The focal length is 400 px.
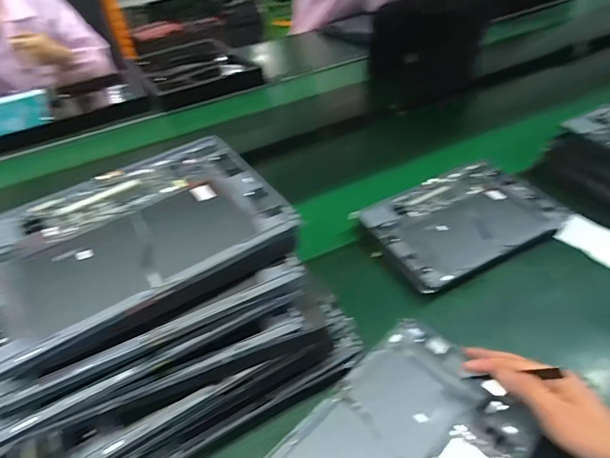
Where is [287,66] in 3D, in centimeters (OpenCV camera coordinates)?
(-10.1, -84.3, 216.9)

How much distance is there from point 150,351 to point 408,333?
0.294m

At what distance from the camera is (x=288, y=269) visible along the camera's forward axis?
1.108 feet

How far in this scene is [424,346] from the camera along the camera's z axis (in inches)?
17.85

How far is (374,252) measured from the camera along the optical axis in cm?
58.3

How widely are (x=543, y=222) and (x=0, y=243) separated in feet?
2.116

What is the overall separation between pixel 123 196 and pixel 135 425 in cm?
20.3

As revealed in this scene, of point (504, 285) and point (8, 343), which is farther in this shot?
point (504, 285)

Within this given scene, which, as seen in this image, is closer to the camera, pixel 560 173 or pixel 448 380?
pixel 448 380

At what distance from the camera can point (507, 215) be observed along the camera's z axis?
23.66 inches

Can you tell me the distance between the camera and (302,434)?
0.389 metres

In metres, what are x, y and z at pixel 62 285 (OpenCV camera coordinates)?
(-0.189, 0.044, 0.298)

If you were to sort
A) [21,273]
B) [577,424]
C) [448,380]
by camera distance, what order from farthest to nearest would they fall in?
[448,380] > [577,424] > [21,273]

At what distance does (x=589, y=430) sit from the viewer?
0.334 m

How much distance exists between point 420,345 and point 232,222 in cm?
26.2

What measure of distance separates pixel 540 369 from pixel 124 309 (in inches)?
13.98

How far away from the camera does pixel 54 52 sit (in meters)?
1.063

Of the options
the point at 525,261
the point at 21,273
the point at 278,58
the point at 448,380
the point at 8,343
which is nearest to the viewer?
the point at 8,343

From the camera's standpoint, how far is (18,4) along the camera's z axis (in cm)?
110.1

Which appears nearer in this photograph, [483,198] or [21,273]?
[21,273]

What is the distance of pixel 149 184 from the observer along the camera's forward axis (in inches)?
15.03

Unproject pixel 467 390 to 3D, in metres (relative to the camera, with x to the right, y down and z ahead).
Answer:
(0.167, 0.168, 0.416)

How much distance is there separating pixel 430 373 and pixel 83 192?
0.399 metres
